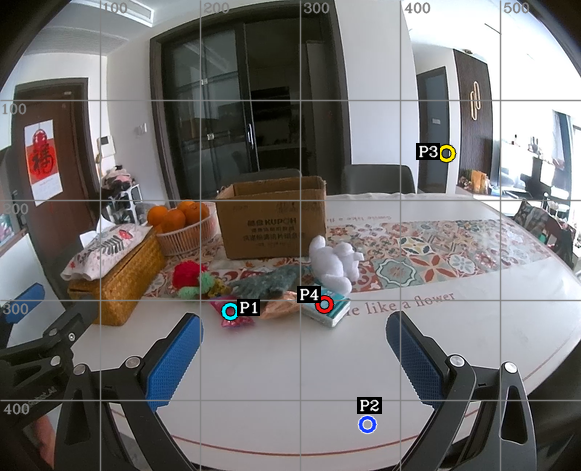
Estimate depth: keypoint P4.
0.329 meters
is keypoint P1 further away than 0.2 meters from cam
yes
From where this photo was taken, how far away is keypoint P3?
2.402 meters
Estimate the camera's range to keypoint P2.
0.186 meters
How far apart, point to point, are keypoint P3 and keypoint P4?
3.279 meters
